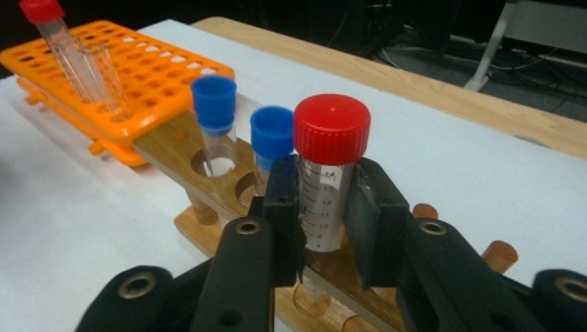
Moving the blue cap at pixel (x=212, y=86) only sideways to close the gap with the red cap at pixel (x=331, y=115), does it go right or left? right
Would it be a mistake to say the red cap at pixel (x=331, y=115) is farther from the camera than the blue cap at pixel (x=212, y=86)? yes
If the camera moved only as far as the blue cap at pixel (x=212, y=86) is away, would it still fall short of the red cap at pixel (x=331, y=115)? no
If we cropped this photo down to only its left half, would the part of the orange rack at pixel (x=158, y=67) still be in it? yes
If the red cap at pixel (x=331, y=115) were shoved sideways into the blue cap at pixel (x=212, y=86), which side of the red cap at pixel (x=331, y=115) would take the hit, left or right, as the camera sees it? left
